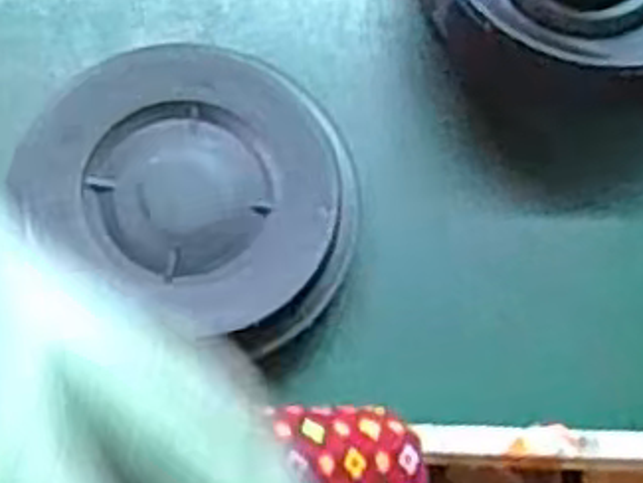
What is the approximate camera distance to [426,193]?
47.0 cm

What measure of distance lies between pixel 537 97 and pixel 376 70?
2.46 inches

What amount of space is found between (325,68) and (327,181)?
0.217ft

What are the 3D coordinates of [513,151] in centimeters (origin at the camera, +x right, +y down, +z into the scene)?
(7.3, -3.4, 48.5)

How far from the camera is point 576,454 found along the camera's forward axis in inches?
17.20

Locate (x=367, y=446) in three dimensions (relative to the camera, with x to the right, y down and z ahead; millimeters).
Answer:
(13, 61, 370)

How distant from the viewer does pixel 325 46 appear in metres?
0.487

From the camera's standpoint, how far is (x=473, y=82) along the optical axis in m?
0.493

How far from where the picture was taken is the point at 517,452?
0.435 meters

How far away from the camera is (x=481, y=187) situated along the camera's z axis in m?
0.477

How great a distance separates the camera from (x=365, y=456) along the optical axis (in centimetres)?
36.7

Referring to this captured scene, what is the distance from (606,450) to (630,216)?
0.091 metres

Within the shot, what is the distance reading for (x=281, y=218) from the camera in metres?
0.433

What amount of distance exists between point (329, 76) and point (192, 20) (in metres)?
0.058

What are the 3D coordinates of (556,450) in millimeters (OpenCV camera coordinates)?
(81, 72, 436)

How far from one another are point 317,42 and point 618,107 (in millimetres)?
118

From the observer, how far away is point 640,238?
475mm
